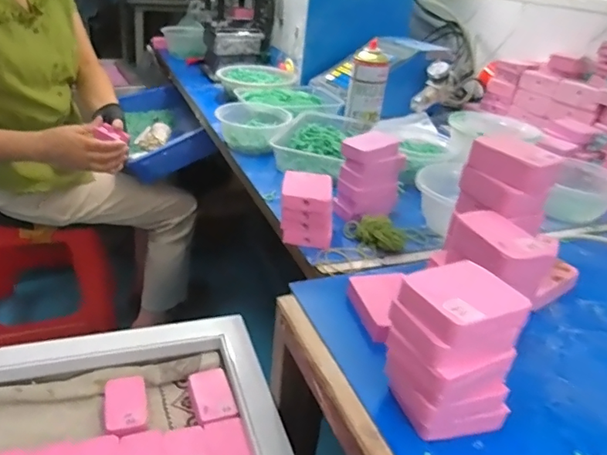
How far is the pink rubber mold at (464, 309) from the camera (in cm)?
34.5
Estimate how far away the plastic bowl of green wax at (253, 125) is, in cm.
89.7
